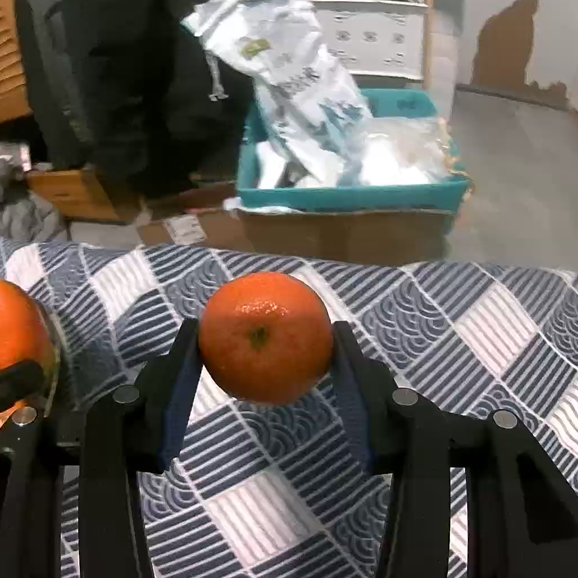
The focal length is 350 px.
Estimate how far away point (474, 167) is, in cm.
98.9
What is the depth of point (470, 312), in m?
0.30
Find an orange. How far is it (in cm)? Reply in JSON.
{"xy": [265, 334], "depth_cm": 9.8}
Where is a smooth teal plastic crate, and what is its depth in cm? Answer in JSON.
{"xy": [387, 101], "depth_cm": 61.9}
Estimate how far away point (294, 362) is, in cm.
9.6
